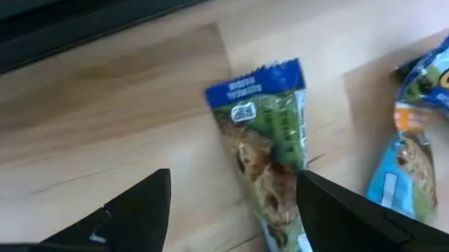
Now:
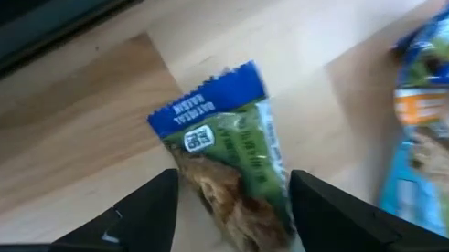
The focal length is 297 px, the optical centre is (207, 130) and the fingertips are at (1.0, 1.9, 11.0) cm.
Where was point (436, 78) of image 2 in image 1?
[427, 98]
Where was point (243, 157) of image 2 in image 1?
[278, 131]
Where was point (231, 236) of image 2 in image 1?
[255, 193]
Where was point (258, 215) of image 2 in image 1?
[282, 177]
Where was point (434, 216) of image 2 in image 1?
[408, 205]
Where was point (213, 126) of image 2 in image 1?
[257, 104]
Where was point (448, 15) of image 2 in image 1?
[443, 51]
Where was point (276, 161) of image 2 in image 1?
[302, 138]
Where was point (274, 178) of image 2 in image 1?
[299, 150]
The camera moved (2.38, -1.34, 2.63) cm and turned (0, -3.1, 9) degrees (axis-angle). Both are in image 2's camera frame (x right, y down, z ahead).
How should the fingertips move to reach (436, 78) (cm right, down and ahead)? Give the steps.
Same point in image 1: (427, 98)
Lens distortion: small
Corrected for the turn = (427, 98) rotated by (0, 3.1, -9) degrees = (445, 60)
Disparity in y = 60 - 78 = -18 px
Pixels from centre = 60 - 130 = -70 px
Depth = (focal length × move down - pixels from centre × move ahead) / disparity = (297 × (-1.34) - (-70) × 2.63) / (-18) = (-397.98 - (-184.1)) / (-18) = -213.88 / (-18) = 11.9 cm
Right of the camera = (x - centre x) × depth / focal length = (436 - 207) × 11.9 / 297 = 9.2 cm
Down from the camera = (y - centre y) × depth / focal length = (78 - 130) × 11.9 / 297 = -2.1 cm
From the fingertips = (right, down, depth) - fingertips = (9.2, -2.1, 11.9) - (1.0, 1.9, 11.0) = (8.2, -4.0, 0.9) cm
Between the fingers? no
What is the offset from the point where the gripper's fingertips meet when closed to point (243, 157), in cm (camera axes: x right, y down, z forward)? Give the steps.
Same point in image 1: (278, 131)
Lens distortion: small
Corrected for the turn = (278, 131) rotated by (0, 3.1, -9) degrees = (294, 118)
Disparity in x = 294 - 243 = 51 px
Pixels from centre = 294 - 207 = 87 px
Depth = (focal length × move right - pixels from centre × move ahead) / disparity = (297 × 2.38 - 87 × 2.63) / 51 = (706.86 - 228.81) / 51 = 478.05 / 51 = 9.4 cm
Right of the camera = (x - centre x) × depth / focal length = (243 - 207) × 9.4 / 297 = 1.1 cm
Down from the camera = (y - centre y) × depth / focal length = (157 - 130) × 9.4 / 297 = 0.9 cm
From the fingertips = (right, down, depth) - fingertips = (1.1, 0.9, 9.4) - (1.0, 1.9, 11.0) = (0.1, -1.0, -1.6) cm
Between the fingers? maybe
